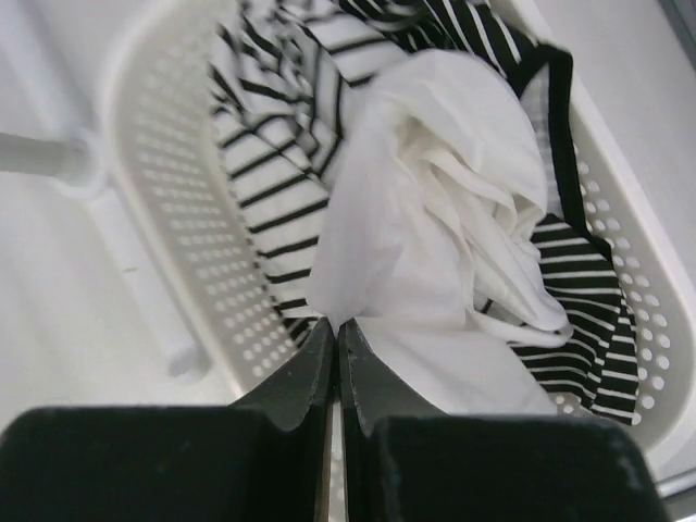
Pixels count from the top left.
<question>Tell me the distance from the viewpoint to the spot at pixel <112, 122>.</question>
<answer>24 centimetres, roughly.</answer>
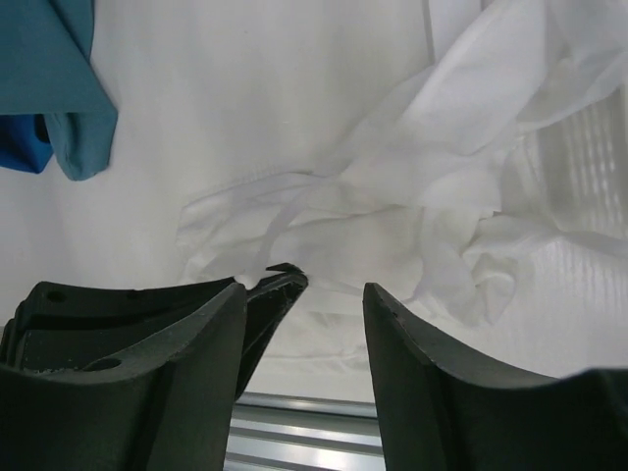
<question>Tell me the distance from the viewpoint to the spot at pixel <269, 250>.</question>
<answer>32 centimetres, roughly.</answer>
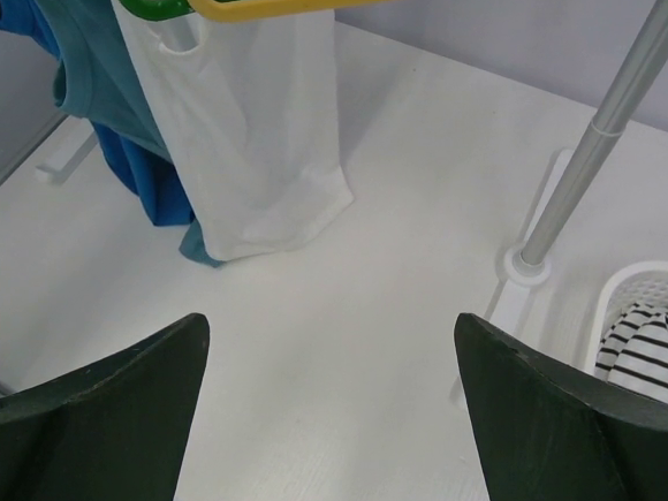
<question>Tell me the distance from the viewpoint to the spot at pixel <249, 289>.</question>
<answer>56 centimetres, roughly.</answer>
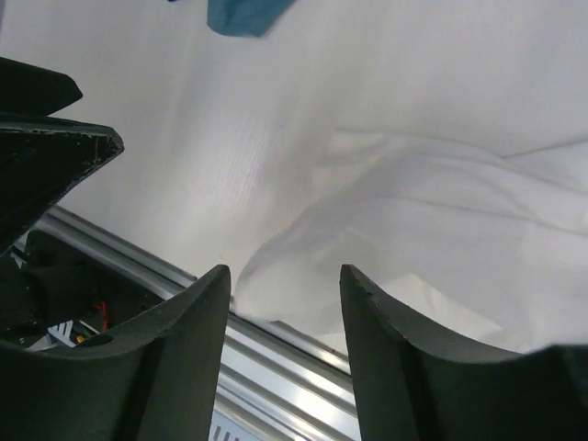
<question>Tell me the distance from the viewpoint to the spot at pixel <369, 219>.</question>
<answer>30 centimetres, roughly.</answer>
